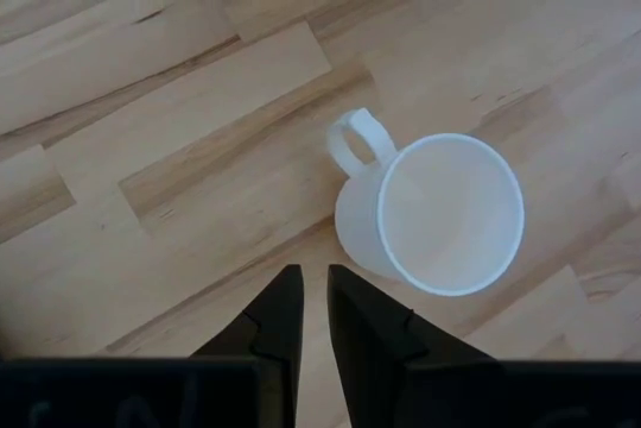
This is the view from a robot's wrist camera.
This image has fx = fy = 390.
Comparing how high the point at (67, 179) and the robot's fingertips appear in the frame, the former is higher.
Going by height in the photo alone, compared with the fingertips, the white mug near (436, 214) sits higher.
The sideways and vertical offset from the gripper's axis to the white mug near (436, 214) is 9 cm to the right and 3 cm down.
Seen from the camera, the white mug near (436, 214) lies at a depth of 26 cm.
